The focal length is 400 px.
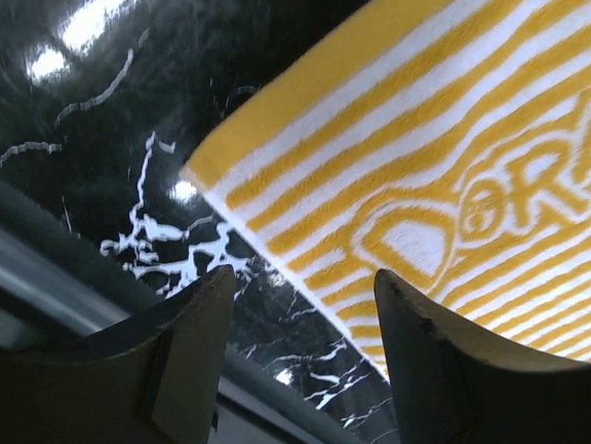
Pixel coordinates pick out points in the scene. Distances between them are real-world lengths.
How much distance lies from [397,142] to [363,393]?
0.603 ft

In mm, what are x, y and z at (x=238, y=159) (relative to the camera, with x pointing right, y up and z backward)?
(-25, 27, -175)

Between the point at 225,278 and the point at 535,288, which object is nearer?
the point at 225,278

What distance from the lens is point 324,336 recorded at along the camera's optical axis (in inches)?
9.48

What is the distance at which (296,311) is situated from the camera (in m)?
0.23

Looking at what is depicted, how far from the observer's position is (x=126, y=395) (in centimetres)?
6.4

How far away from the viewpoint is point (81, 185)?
177 mm

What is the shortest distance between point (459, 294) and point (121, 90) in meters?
0.20

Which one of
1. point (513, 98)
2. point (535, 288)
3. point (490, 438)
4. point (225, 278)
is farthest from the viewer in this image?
point (535, 288)

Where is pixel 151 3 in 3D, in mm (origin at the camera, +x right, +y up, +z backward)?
(-50, 76, -142)

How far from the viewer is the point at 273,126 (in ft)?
0.55

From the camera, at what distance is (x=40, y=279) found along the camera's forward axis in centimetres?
20.1

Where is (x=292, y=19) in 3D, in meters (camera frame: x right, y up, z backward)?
(-0.001, 0.075, -0.147)

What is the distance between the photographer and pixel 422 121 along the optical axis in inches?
6.72

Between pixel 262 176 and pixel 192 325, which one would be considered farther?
pixel 262 176

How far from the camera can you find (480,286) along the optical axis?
0.740 feet

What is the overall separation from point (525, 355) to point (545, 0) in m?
0.14

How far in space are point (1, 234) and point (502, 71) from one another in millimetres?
231

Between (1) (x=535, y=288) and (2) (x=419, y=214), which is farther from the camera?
(1) (x=535, y=288)

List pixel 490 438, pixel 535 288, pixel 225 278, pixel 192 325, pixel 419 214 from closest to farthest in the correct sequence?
pixel 490 438 < pixel 192 325 < pixel 225 278 < pixel 419 214 < pixel 535 288

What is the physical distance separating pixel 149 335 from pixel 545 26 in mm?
177

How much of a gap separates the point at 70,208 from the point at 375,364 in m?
0.20

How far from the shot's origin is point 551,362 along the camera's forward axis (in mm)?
66
